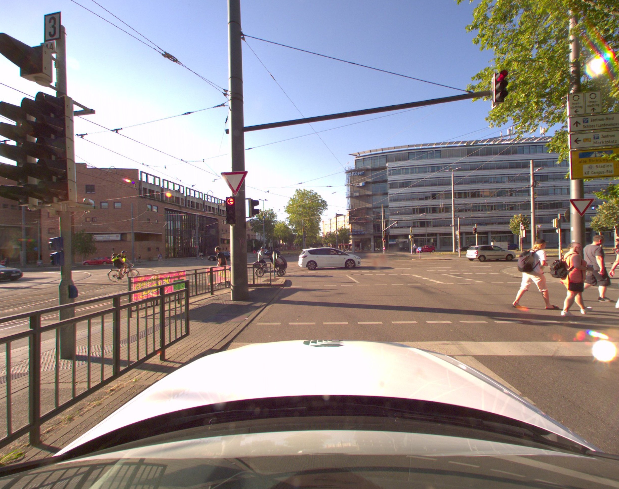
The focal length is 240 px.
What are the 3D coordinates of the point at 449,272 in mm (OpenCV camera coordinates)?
(8199, 1619, 13824)

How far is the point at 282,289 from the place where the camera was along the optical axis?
9510 mm

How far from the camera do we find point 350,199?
64546 millimetres

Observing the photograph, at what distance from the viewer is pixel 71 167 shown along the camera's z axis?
3.32 meters

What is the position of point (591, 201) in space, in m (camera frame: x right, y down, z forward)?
(11.64, -1.77, 9.57)

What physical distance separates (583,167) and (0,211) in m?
86.5

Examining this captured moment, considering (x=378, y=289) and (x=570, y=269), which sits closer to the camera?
(x=570, y=269)

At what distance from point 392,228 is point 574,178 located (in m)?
50.5

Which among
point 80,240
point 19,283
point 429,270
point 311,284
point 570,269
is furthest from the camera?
point 80,240

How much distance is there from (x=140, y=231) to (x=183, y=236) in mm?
11468

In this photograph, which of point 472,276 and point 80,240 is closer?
point 472,276

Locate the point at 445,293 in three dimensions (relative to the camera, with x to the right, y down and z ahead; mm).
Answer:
(4498, 1602, 7836)

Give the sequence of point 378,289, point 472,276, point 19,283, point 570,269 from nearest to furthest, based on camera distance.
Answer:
1. point 570,269
2. point 378,289
3. point 472,276
4. point 19,283

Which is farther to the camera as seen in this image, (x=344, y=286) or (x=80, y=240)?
(x=80, y=240)

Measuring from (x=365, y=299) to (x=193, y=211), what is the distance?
251 feet

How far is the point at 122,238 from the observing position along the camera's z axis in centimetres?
6230

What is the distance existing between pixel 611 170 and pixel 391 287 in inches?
403

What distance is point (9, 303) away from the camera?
9100 mm

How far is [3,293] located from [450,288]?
19.3 meters

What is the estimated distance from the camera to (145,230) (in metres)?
57.1

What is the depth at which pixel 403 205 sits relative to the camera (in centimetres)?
5849

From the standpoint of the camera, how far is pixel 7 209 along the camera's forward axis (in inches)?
2137

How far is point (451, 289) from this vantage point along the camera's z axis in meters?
8.50
